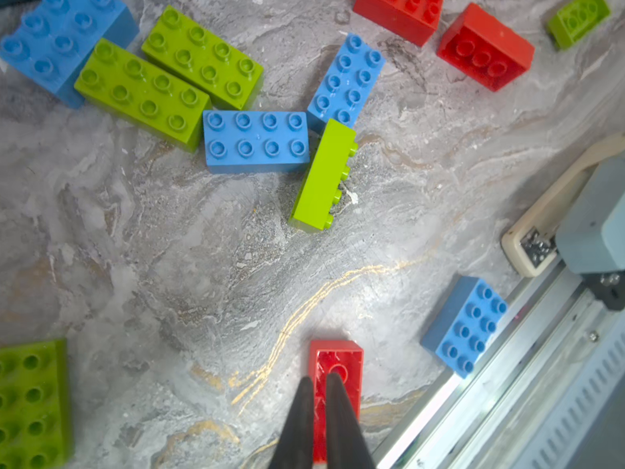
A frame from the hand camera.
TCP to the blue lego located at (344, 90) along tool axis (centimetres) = 14.4
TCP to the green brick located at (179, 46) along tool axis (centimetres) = 13.0
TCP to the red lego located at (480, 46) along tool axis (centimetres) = 18.5
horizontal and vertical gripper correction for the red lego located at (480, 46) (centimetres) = 12.8 right, 11.7 up
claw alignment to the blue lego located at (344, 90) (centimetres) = 1.9 right, 8.9 up
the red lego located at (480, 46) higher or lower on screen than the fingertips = higher
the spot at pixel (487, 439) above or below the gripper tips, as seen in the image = below
